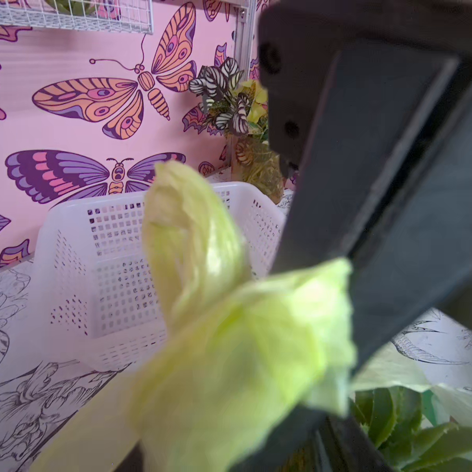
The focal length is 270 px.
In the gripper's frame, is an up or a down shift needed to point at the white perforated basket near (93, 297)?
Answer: down
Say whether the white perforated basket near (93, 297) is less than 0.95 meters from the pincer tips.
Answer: yep
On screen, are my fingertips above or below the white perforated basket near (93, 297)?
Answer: below
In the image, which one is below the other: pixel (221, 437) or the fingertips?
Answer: pixel (221, 437)
